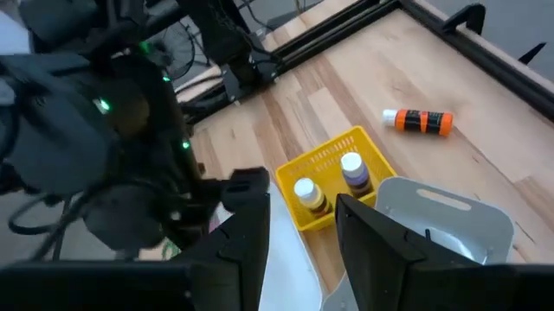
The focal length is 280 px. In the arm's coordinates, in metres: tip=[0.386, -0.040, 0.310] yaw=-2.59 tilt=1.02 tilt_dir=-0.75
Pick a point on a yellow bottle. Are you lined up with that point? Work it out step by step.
Yellow bottle: pixel (309, 194)
Spot straight below the gripper: (384, 306)
Error right in the image ~ -0.060 m
Error up in the image ~ 0.122 m
Image right, in the arm's axes = (cos(yaw), sin(yaw)) = (cos(-2.59), sin(-2.59)) = (-0.852, -0.524)
Image up, in the arm's axes = (-sin(yaw), cos(yaw)) = (0.524, -0.852)
Move = error right * image right + error up * image up = -0.060 * (-0.852, -0.524) + 0.122 * (0.524, -0.852) = (0.115, -0.073) m
Target = tip + move = (0.386, -0.040) + (0.115, -0.073) = (0.501, -0.113) m
Distance to move = sqrt(0.115**2 + (-0.073)**2) = 0.136 m
Lined up (within 0.02 m)? 0.136 >= 0.02, so no
